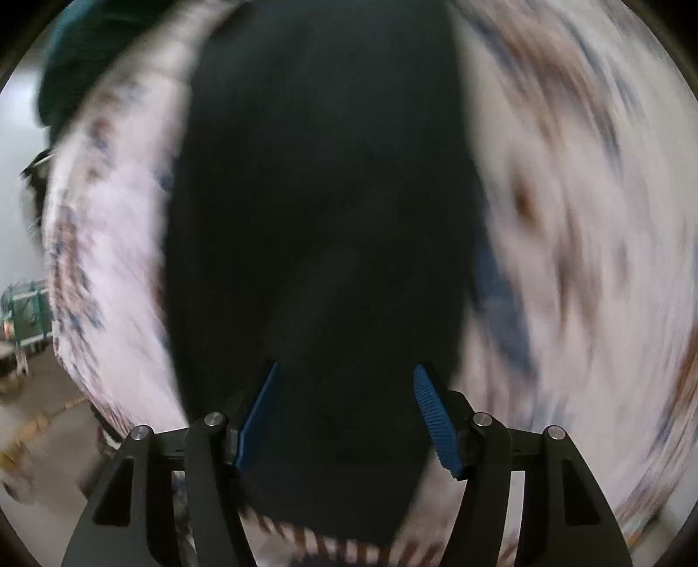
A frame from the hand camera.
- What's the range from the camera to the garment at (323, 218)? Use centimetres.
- The camera is 10.3 cm from the garment at (323, 218).
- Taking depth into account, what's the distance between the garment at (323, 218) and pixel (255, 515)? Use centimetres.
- The distance is about 23.1 cm.
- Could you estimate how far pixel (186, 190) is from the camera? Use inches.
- The depth is 4.4 in.
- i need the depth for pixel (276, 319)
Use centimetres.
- Estimated at 12.0 cm.
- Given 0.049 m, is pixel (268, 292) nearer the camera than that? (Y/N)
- N
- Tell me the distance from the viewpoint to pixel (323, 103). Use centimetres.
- I'd estimate 9.1 cm.
